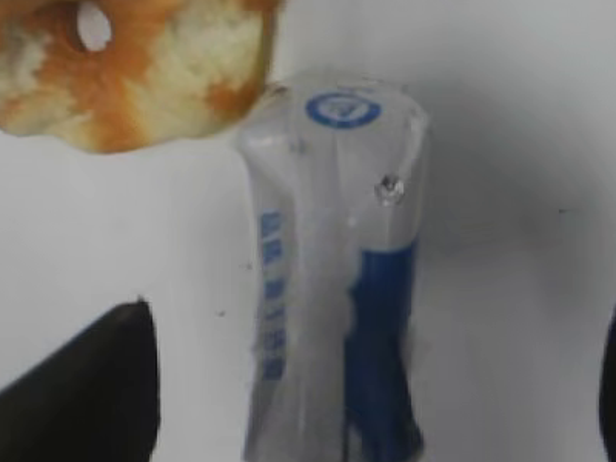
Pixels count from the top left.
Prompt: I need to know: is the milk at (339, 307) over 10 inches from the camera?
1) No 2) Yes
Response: 1) No

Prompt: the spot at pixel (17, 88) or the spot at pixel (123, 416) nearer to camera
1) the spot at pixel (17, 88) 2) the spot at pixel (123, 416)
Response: 2) the spot at pixel (123, 416)

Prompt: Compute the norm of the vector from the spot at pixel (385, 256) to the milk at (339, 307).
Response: 0.5 inches

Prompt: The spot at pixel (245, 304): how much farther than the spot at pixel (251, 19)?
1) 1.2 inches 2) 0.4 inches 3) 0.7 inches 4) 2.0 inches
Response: 4) 2.0 inches

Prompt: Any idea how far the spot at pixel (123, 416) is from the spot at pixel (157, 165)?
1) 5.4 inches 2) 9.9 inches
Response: 1) 5.4 inches

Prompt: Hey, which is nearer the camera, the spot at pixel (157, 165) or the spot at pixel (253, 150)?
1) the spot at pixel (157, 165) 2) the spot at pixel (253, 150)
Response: 2) the spot at pixel (253, 150)

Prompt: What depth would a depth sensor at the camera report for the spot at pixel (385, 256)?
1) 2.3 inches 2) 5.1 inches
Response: 2) 5.1 inches

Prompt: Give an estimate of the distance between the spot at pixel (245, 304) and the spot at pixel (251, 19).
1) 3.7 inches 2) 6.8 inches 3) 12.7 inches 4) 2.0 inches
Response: 1) 3.7 inches

